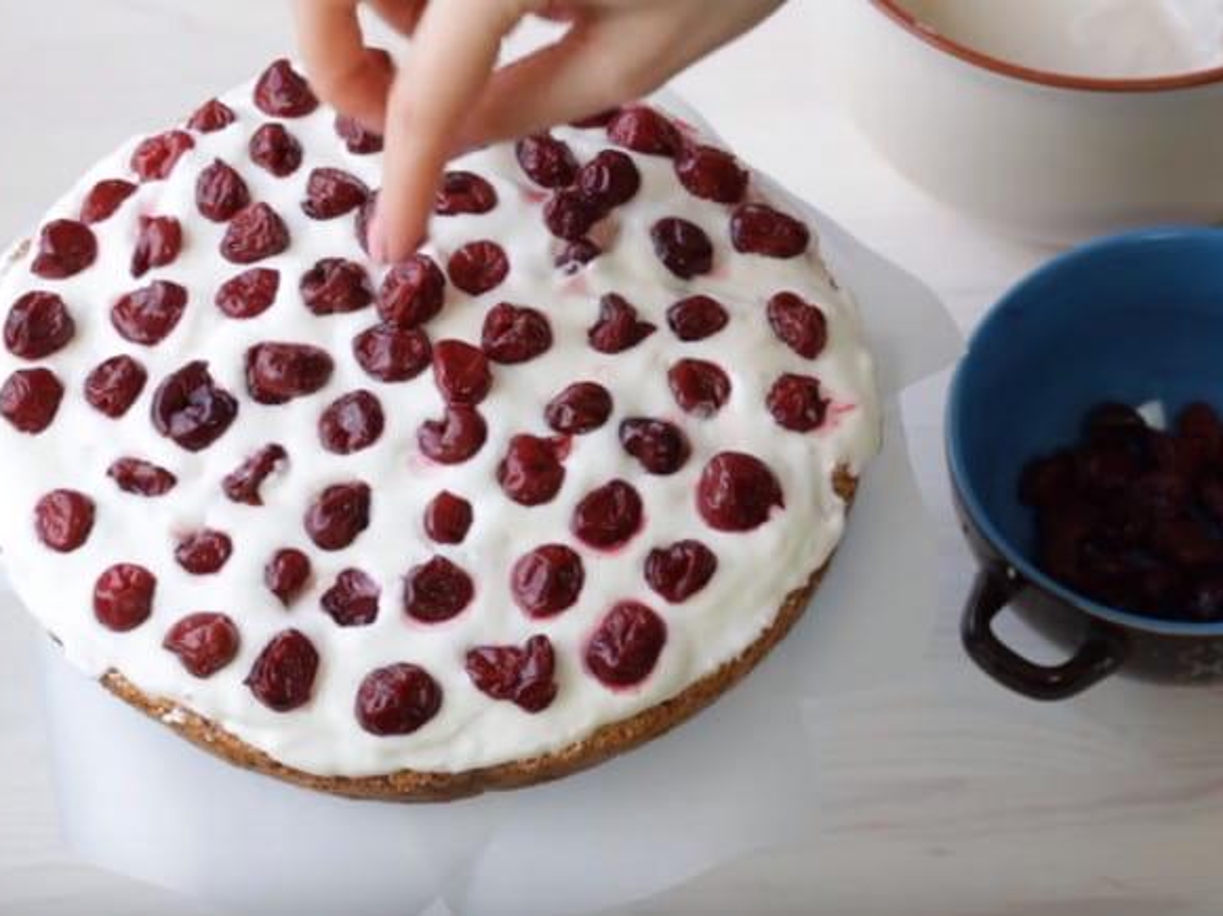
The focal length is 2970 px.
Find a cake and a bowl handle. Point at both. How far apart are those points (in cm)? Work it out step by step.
Cake: at (415, 441), depth ≈ 75.7 cm
Bowl handle: at (1026, 670), depth ≈ 77.1 cm
Difference across the image ≈ 16.8 cm
Depth difference = 77.1 − 75.7 = 1.4 cm
Straight-line distance = √(difference across the image² + depth difference²) = √(16.8² + 1.4²) = 16.9 cm
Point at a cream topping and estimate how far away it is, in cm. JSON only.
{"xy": [409, 470], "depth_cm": 75.4}
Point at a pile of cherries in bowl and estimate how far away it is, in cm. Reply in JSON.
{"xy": [1160, 516], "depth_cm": 83.1}
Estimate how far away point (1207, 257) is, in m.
0.836
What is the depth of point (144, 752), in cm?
79.9
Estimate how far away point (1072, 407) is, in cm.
87.4
